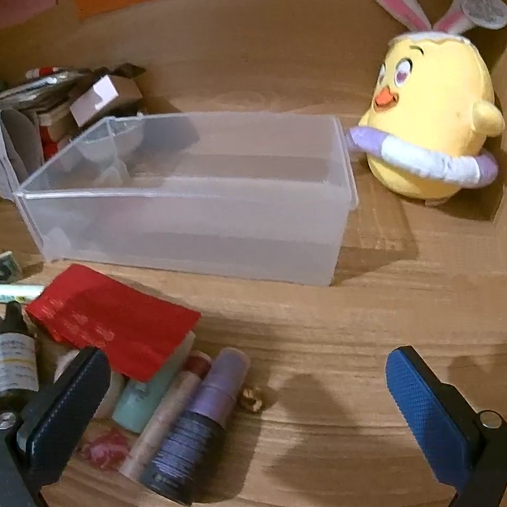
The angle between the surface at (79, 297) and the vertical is 86 degrees.
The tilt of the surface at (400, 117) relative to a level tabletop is 63 degrees.
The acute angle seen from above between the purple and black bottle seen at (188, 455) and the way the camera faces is 25 degrees.
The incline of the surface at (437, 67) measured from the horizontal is 53 degrees.
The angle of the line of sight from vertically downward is 48 degrees.
